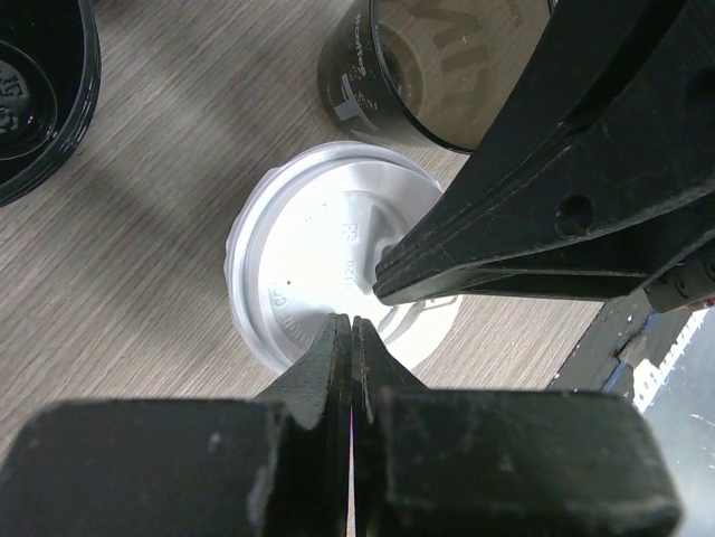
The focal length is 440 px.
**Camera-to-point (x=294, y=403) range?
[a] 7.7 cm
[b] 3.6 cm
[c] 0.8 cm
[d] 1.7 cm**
a

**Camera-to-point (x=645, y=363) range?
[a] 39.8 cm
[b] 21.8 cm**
a

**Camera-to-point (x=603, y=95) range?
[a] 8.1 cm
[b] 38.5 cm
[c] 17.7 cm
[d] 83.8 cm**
a

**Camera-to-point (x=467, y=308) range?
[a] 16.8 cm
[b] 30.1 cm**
b

